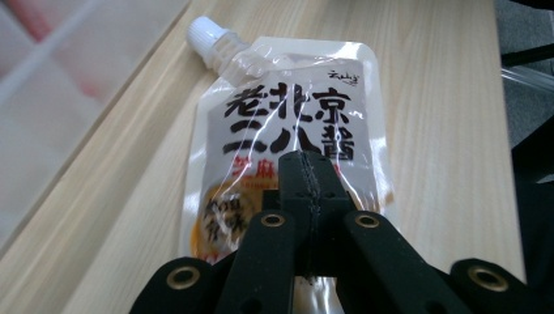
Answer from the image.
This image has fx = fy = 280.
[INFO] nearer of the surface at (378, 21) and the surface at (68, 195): surface at (68, 195)
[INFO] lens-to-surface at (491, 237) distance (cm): 13
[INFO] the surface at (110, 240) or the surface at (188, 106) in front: surface at (110, 240)
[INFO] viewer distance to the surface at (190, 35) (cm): 14
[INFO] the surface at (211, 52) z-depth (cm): 14
